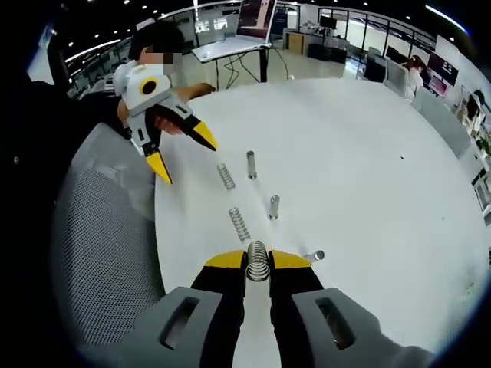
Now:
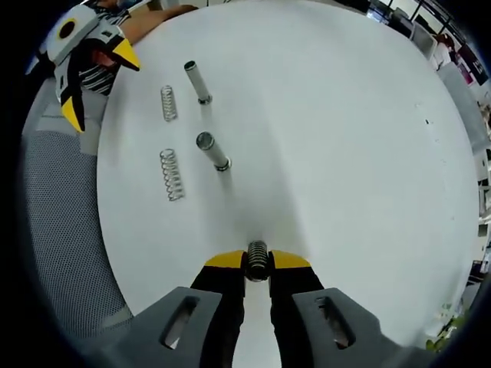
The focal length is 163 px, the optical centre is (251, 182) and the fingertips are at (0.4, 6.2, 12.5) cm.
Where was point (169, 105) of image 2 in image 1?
[226, 177]
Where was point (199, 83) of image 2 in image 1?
[253, 166]
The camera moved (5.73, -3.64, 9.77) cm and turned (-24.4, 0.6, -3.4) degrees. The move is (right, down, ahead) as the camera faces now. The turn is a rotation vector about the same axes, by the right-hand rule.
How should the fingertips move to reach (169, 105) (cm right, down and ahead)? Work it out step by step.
In image 1: (226, 177)
Lens distortion: too large to triangulate
Depth by eye ≈ 16.5 cm
Right of the camera ≈ -10.0 cm
Down from the camera ≈ -9.4 cm
From the fingertips = (right, down, depth) - fingertips = (-10.0, -9.4, 16.5) - (0.4, 6.2, 12.5) = (-10.4, -15.6, 4.0) cm
Is that point where the fingertips would close? no
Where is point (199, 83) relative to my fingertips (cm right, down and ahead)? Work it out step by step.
In image 1: (253, 166)
Lens distortion: too large to triangulate
Depth by eye ≈ 13.6 cm
Right of the camera ≈ -5.2 cm
Down from the camera ≈ -9.9 cm
From the fingertips = (right, down, depth) - fingertips = (-5.2, -9.9, 13.6) - (0.4, 6.2, 12.5) = (-5.6, -16.1, 1.1) cm
Is that point where the fingertips would close? no
